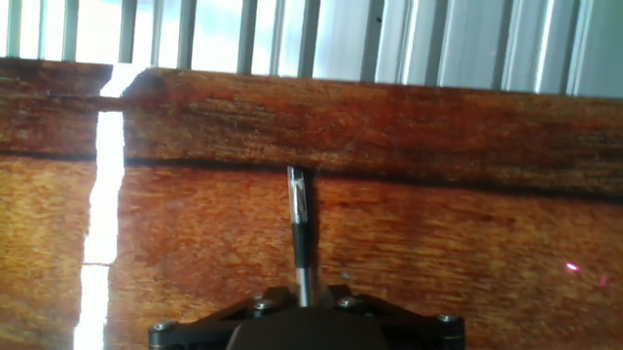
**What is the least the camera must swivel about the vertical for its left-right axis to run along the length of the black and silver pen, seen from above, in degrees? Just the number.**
86

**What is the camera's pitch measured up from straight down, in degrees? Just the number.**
7

